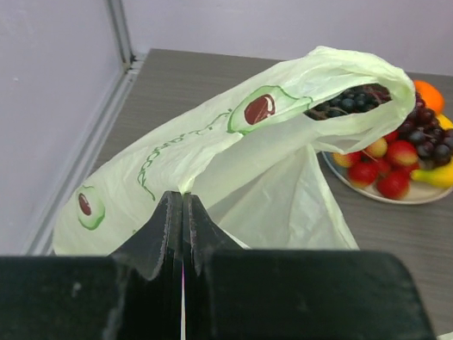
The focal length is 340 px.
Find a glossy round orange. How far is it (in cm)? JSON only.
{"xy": [434, 101], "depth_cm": 50.2}
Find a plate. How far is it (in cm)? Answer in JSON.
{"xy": [423, 193], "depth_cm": 48.1}
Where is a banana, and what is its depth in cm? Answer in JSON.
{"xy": [443, 176], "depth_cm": 45.7}
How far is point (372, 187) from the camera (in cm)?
48.5
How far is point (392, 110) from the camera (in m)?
0.223
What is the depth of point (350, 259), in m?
0.034
